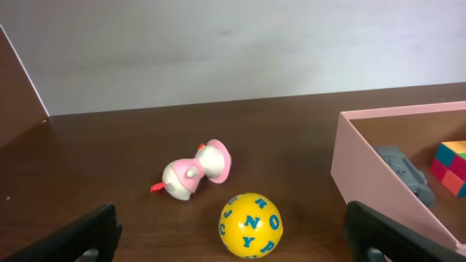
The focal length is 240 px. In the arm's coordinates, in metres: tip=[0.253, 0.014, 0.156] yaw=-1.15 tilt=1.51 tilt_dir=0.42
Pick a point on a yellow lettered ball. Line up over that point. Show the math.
Yellow lettered ball: at (250, 223)
Going straight down, the gripper lands: below the picture
Gap right in the picture ≈ 0.006 m
Gap up in the picture ≈ 0.087 m
Picture right, in the arm's axes = (cos(yaw), sin(yaw)) = (cos(-1.15), sin(-1.15)) = (0.408, -0.913)
Picture up, in the arm's axes = (-sin(yaw), cos(yaw)) = (0.913, 0.408)
Move = gap right × picture right + gap up × picture up = 0.006 × (0.408, -0.913) + 0.087 × (0.913, 0.408) = (0.082, 0.030) m
Target = tip + move = (0.253, 0.014) + (0.082, 0.030) = (0.335, 0.044) m
Distance to move = √(0.082² + 0.030²) = 0.087 m
Lined up to begin with (within 0.02 m)? 0.087 ≥ 0.02, so no
